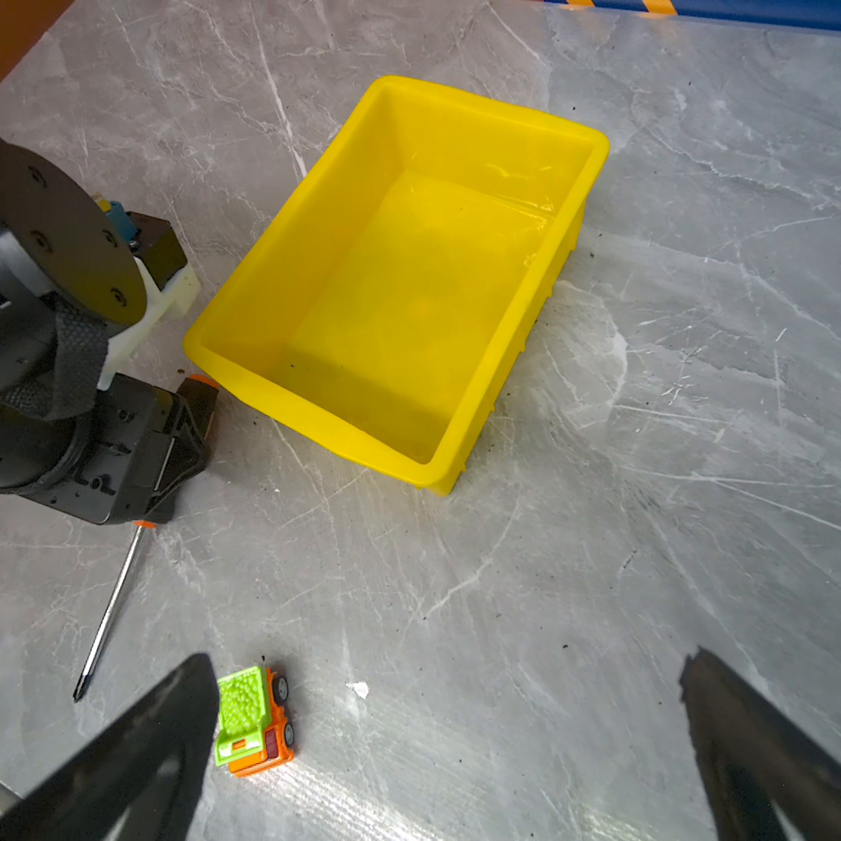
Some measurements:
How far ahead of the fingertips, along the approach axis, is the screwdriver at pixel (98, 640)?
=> 0.141 m
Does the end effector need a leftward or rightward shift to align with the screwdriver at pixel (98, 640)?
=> Left
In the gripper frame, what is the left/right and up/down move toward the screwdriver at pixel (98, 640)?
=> 0.224 m left; 0.163 m down
